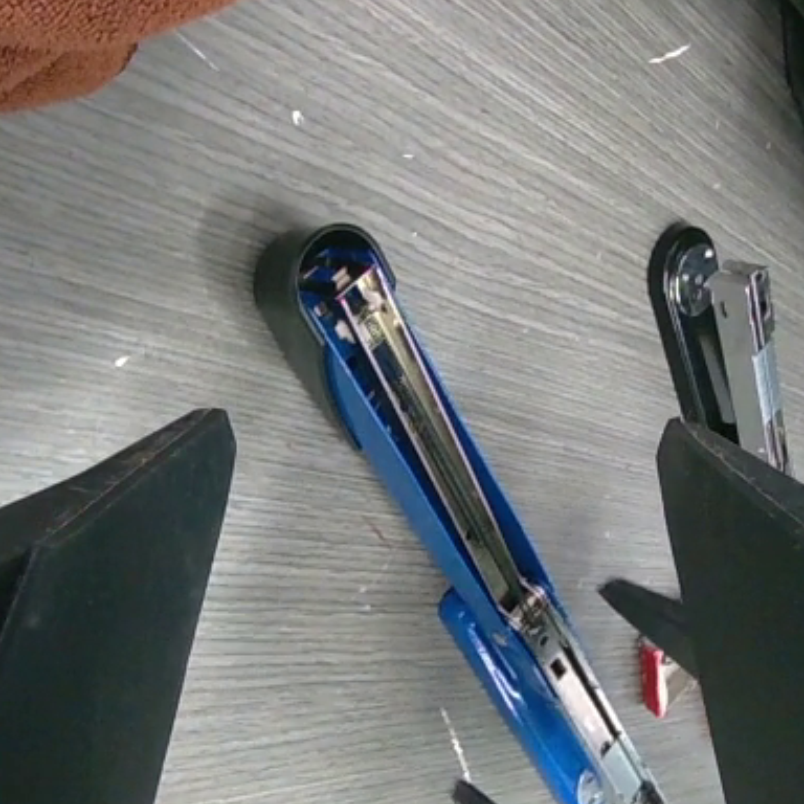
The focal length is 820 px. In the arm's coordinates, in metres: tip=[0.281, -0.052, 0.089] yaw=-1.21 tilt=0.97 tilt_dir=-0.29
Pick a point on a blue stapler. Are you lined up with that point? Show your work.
Blue stapler: at (325, 300)
Going straight down, the gripper lands at: (240, 363)
Error right in the picture ≈ 0.009 m
Error up in the picture ≈ 0.018 m
Picture right, in the arm's axes = (cos(yaw), sin(yaw)) = (cos(-1.21), sin(-1.21)) = (0.353, -0.936)
Picture up, in the arm's axes = (-sin(yaw), cos(yaw)) = (0.936, 0.353)
Move = error right · picture right + error up · picture up = 0.009 · (0.353, -0.936) + 0.018 · (0.936, 0.353) = (0.020, -0.002) m
Goal = tip + move = (0.281, -0.052) + (0.020, -0.002) = (0.301, -0.054) m
Length of the move = √(0.020² + (-0.002)²) = 0.02010 m
Lined up (within 0.02 m)? 0.02010 ≥ 0.02, so no
